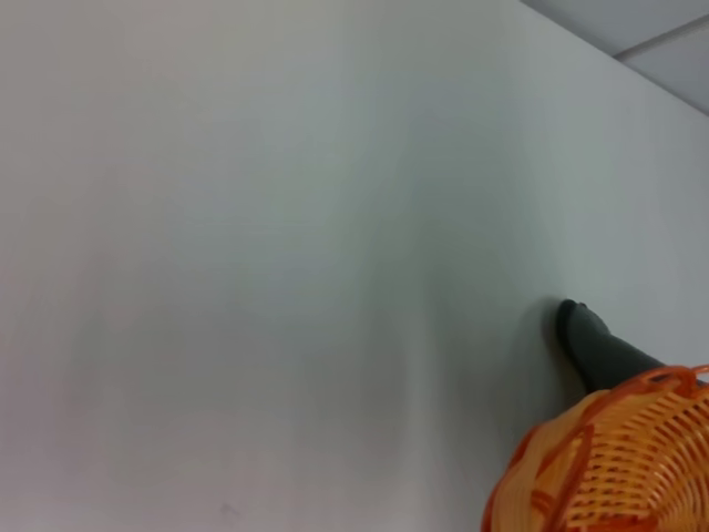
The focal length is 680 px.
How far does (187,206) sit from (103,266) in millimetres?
42

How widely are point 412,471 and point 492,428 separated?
0.195 ft

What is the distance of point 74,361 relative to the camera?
25.2cm

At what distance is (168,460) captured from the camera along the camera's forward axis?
0.881ft

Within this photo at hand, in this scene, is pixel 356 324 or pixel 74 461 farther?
pixel 356 324

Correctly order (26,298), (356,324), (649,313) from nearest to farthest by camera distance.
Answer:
(26,298) → (356,324) → (649,313)

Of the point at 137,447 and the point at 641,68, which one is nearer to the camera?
the point at 137,447

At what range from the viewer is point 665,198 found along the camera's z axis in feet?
1.594

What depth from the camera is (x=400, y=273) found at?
34.0 centimetres

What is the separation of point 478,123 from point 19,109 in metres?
0.236

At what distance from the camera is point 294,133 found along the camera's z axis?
31.2 centimetres

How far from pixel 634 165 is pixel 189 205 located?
323mm

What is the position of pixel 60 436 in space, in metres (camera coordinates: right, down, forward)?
(-0.106, 0.059, 0.248)

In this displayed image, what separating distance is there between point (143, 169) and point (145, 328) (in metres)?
0.064

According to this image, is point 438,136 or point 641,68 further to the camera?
point 641,68

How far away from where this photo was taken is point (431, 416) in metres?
0.344

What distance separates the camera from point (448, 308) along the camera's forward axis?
35.7 centimetres

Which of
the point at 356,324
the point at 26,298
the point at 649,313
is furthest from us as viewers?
the point at 649,313

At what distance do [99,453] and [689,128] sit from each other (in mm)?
463

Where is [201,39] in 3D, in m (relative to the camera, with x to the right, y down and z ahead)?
(-0.065, -0.100, 0.292)

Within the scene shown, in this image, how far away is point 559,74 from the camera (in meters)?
0.433

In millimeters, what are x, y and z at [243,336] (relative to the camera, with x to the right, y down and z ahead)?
(-47, 27, 290)

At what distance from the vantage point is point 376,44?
1.137ft
